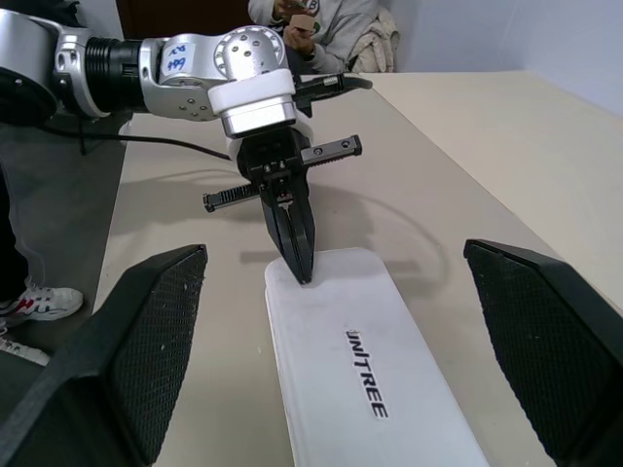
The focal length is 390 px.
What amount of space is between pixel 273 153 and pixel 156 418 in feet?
0.754

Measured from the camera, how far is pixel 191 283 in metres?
0.092

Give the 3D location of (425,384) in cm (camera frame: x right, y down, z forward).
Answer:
(7.3, 9.2, 23.1)

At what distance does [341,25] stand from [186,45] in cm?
95.3

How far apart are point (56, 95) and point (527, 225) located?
0.453 meters

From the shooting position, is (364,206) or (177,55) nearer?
(177,55)

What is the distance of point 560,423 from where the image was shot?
0.067m

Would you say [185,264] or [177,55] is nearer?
[185,264]

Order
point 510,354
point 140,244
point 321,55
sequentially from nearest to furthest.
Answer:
point 510,354
point 140,244
point 321,55

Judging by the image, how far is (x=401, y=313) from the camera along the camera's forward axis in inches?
10.90

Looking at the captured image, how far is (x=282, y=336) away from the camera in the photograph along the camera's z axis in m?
0.261

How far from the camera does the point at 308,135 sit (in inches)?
12.04

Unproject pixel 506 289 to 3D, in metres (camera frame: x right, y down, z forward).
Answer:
(0.044, 0.012, 0.084)

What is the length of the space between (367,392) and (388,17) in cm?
118.1

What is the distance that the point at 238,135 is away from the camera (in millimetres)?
259

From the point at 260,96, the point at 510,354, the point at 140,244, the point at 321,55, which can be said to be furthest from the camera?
the point at 321,55

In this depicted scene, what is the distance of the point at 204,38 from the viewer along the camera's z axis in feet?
0.943

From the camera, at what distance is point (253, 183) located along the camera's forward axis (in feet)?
0.978

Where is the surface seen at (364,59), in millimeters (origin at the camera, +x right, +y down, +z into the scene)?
(173, -504, 1113)

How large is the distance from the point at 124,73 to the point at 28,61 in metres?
0.062

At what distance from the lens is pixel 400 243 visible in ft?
1.193

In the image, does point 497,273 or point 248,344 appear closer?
point 497,273

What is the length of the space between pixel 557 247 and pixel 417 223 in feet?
0.465
